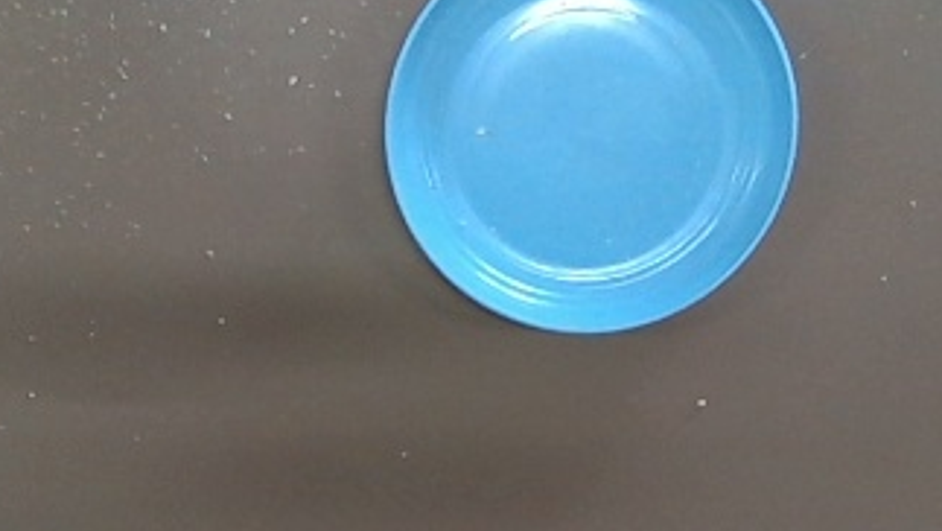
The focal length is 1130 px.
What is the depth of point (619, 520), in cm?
61.7
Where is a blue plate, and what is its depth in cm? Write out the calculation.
Location: (593, 91)
Edge pixels: (386, 125), (797, 125)
Size in pixels = 797 − 386 = 411 px
True size ≈ 19.8 cm
Distance from the camera = focal length × true size / size in pixels = 1130 × 19.8 / 411 = 54.4 cm
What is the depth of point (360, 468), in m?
0.607
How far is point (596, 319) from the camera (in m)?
0.567
